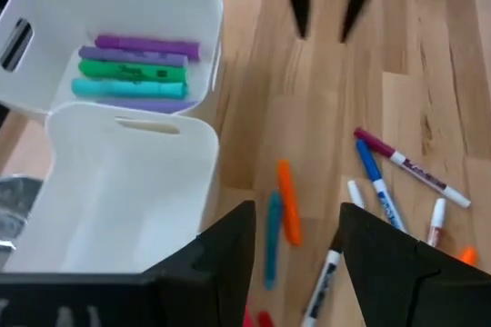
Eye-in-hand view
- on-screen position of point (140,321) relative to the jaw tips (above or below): Below.
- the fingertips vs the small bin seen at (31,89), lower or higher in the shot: Lower.
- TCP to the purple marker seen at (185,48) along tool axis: 26.3 centimetres.
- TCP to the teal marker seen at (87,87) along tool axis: 22.1 centimetres.
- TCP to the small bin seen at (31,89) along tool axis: 20.1 centimetres.
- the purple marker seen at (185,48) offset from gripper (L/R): 11.6 centimetres to the left.
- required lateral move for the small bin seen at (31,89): Left.
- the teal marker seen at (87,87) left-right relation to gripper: Left.
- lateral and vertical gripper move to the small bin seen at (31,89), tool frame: 25.5 centimetres to the left / 2.9 centimetres up.
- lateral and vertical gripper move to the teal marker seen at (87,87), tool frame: 21.1 centimetres to the left / 2.8 centimetres up.
